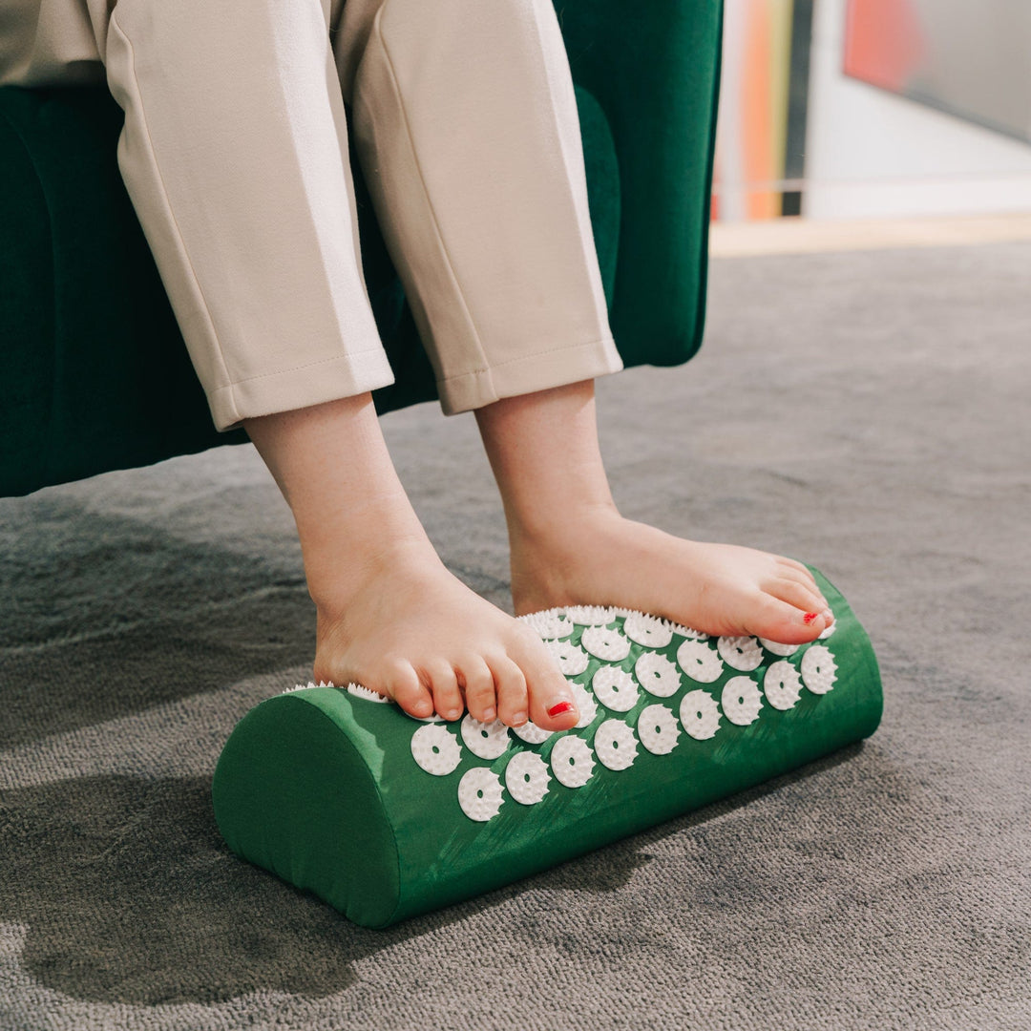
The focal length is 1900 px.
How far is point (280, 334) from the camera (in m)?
1.088
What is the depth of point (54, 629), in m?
1.422
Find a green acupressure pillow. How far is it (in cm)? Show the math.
Location: (532, 782)
Opposite edges: (222, 833), (877, 673)
Size in pixels = sqrt((877 - 222)**2 + (833 - 673)**2) = 674 px
Actual size ~ 37.0 cm
Distance from the camera = focal length * actual size / size in pixels = 1900 * 37.0 / 674 = 104.3 cm
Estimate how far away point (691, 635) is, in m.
1.127
